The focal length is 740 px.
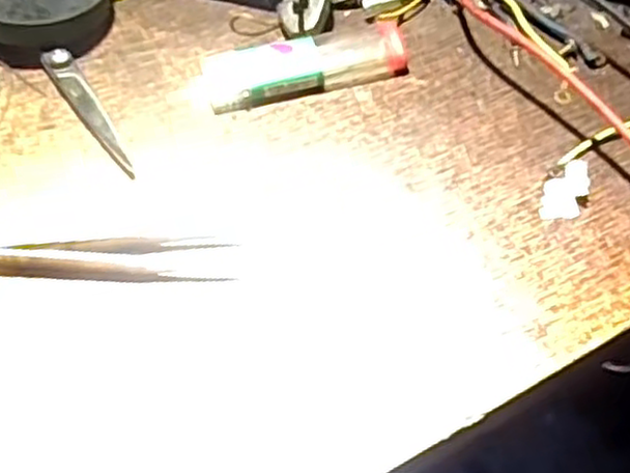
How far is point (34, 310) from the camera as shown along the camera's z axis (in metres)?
0.247

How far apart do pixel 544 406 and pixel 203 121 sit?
780 millimetres

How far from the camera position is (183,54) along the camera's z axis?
12.50 inches

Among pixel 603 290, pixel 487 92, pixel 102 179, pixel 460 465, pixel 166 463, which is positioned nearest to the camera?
pixel 166 463

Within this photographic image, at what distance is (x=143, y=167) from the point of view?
28.1cm

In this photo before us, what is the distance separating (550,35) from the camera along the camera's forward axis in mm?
319

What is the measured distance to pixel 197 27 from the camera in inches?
12.88

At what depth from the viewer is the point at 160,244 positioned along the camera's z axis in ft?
0.866

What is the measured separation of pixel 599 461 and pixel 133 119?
34.16 inches

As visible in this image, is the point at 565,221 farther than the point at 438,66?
No

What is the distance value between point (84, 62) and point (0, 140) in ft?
0.165

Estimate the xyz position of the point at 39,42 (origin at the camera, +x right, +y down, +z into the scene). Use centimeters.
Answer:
(-11.5, -8.1, 31.2)

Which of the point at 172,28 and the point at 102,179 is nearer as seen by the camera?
the point at 102,179

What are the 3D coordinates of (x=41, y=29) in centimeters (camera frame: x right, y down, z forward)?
(-11.5, -8.7, 31.4)

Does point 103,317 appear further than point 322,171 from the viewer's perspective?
No

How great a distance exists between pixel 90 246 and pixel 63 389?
0.163ft

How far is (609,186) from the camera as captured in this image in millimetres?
273

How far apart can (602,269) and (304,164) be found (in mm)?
113

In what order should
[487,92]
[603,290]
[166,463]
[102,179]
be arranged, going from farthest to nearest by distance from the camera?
[487,92]
[102,179]
[603,290]
[166,463]

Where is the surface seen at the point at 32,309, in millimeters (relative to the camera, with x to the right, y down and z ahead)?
(-93, 24, 247)

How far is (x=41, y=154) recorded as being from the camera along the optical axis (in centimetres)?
28.6

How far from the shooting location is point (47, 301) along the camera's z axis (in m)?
0.250
